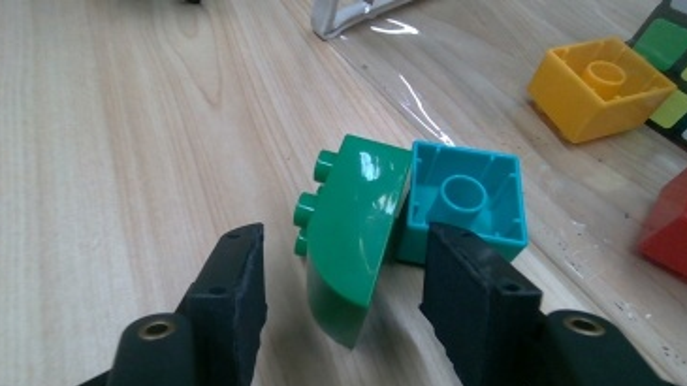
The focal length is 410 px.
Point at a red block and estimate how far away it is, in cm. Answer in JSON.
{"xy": [680, 221], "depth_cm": 11.2}
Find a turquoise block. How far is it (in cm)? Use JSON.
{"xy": [467, 194], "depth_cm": 11.9}
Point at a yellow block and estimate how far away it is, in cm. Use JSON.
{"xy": [601, 89], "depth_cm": 14.3}
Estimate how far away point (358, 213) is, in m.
0.101
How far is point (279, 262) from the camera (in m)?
0.128
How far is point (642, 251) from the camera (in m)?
0.126
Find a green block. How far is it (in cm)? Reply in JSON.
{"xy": [351, 234], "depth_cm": 9.8}
